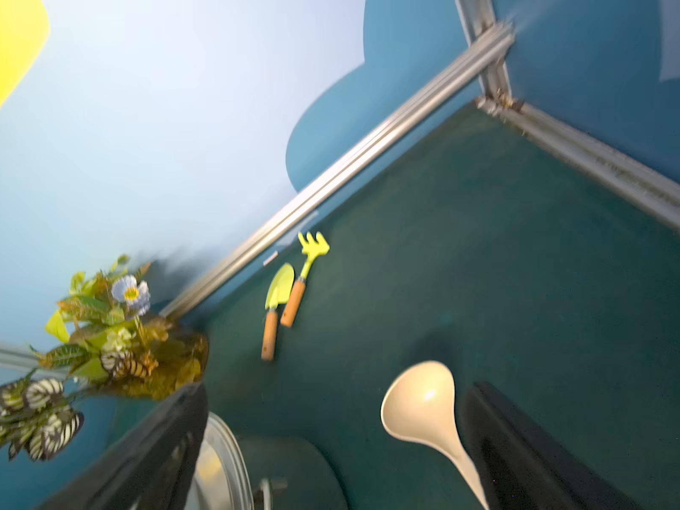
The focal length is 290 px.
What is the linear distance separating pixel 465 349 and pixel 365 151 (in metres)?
0.363

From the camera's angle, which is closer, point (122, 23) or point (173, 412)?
point (173, 412)

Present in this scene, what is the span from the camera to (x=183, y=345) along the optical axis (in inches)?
24.55

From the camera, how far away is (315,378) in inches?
18.39

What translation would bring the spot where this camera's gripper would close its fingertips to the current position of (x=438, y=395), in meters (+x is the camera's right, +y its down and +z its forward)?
(0.117, 0.103, 0.245)

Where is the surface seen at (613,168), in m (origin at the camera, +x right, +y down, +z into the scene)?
(0.333, -0.099, 0.363)

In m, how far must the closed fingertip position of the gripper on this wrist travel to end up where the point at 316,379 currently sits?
0.395

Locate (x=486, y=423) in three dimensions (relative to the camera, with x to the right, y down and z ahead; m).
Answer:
(0.040, 0.043, 0.082)

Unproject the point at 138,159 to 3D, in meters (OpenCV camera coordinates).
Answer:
(-0.345, -0.152, 0.465)

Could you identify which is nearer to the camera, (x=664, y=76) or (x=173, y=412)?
(x=173, y=412)

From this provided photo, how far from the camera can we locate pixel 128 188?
49.4 cm

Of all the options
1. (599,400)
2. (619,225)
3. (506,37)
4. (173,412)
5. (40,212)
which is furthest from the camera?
(40,212)

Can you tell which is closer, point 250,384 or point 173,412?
point 173,412

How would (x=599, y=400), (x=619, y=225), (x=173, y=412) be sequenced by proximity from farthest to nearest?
(x=619, y=225) > (x=599, y=400) > (x=173, y=412)

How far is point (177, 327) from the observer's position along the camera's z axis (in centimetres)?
63.4

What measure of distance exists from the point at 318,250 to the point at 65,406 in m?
0.497

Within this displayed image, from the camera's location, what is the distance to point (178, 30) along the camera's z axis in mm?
371

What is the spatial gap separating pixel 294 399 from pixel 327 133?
441 millimetres

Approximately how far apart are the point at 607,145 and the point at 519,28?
19.7 cm

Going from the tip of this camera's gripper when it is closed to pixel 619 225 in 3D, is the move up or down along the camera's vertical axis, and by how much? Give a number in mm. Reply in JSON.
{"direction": "up", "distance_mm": 78}

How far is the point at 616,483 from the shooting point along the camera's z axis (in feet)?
0.843

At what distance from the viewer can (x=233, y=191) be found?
0.557 m

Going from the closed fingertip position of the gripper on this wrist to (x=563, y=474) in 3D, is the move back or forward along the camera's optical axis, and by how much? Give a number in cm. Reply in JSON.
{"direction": "back", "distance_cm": 3.7}

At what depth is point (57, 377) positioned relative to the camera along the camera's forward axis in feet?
1.596

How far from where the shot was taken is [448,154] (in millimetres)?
511

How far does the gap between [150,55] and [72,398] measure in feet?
1.783

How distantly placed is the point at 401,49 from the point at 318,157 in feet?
0.716
